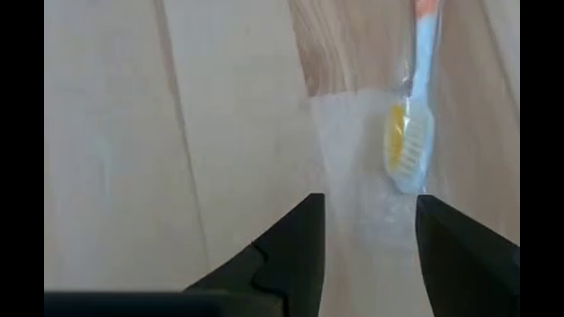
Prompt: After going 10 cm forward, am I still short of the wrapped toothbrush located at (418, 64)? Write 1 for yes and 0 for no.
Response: 0

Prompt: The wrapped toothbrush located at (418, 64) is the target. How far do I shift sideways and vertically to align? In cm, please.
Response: right by 2.2 cm, up by 2.9 cm

